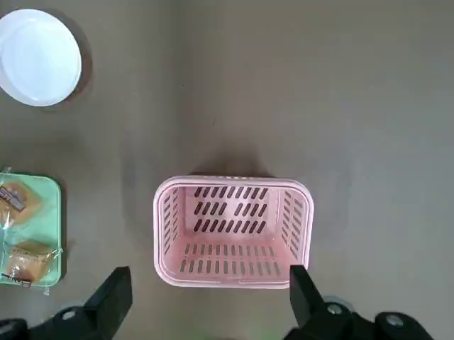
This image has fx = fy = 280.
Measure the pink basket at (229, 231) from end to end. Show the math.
Physical span ≈ 27.5 cm
Edges: (154, 230), (310, 234)
Span in the image = √((310 − 154)² + (234 − 230)²) = 156 px
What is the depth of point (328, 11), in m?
0.553
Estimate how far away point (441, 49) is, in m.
0.568
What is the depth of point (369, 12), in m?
0.554
